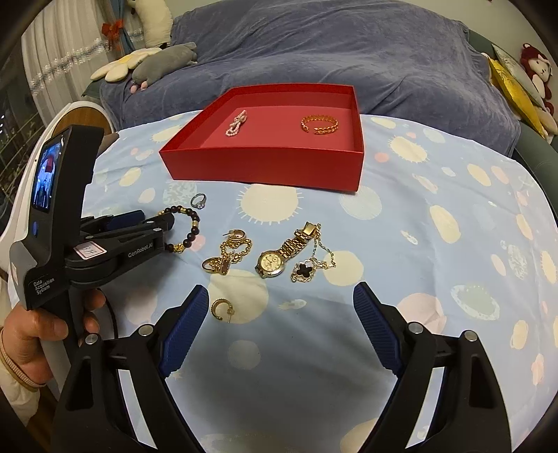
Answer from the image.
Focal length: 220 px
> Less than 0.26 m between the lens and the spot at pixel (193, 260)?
yep
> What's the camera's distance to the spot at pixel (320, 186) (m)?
0.219
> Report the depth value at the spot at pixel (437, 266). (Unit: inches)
6.1
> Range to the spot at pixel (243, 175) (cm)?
23.2
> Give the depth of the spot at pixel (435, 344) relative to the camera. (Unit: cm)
5.7
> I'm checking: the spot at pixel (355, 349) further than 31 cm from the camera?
nope
